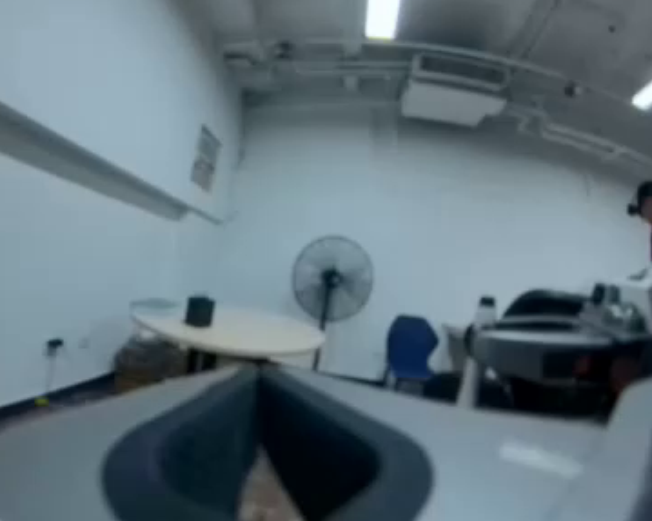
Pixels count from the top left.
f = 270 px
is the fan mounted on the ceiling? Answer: No, the fan is on a floor stand near the back wall.
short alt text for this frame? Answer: Wrist camera view of a white-walled workroom
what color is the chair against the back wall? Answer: The chair is blue.
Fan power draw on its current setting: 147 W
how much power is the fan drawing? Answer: The fan is drawing 147 W.
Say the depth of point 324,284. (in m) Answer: 2.58 m
